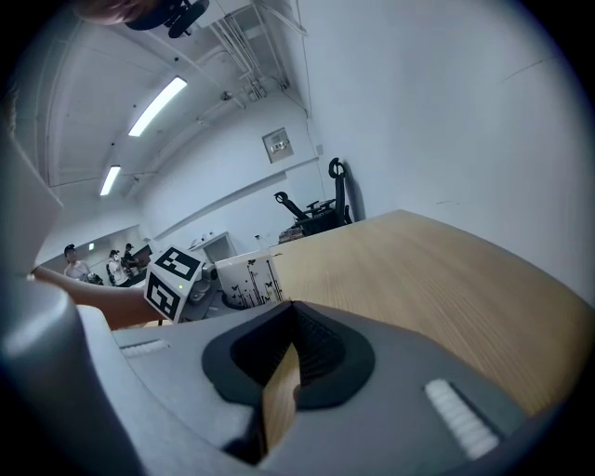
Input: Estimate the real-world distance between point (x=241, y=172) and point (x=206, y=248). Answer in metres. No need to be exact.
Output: 2.02 metres
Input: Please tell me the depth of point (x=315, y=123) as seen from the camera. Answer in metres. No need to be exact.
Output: 1.69 metres
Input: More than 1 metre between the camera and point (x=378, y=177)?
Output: nope
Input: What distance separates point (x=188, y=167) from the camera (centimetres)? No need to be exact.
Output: 248 centimetres
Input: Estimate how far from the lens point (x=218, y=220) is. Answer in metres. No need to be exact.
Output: 2.89 metres
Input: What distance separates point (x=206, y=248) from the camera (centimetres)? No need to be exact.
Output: 312 centimetres
